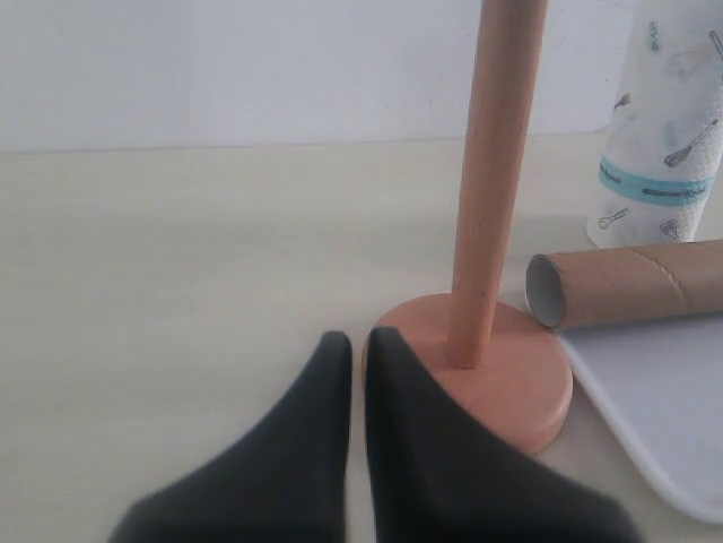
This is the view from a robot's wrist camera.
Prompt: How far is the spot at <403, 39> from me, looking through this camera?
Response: Roughly 62.2 centimeters.

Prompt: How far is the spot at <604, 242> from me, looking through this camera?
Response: Roughly 47.3 centimeters.

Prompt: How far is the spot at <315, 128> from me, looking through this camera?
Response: Roughly 67.5 centimeters.

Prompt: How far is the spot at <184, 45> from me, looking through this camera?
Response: Roughly 60.9 centimeters.

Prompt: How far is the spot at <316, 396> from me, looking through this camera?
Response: Roughly 8.7 centimeters.

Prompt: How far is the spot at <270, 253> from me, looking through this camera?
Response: Roughly 48.6 centimeters.

